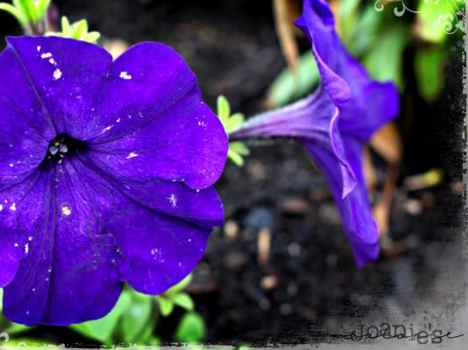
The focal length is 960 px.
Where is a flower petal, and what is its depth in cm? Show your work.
Pixel: (66, 253)
Opposite edges: (52, 324), (78, 169)
Size in the image = √((78 - 52)² + (324 - 169)²) = 157 px
Real size ≈ 3.5 cm
Distance = focal length · real size / size in the image = 960 · 3.5 / 157 = 21.4 cm
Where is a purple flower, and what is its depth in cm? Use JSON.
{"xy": [77, 177], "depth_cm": 21.6}
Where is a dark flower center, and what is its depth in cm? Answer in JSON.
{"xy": [63, 147], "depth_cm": 21.6}
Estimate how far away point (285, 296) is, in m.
0.308
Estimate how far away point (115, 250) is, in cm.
21.6
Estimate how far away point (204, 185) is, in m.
0.209
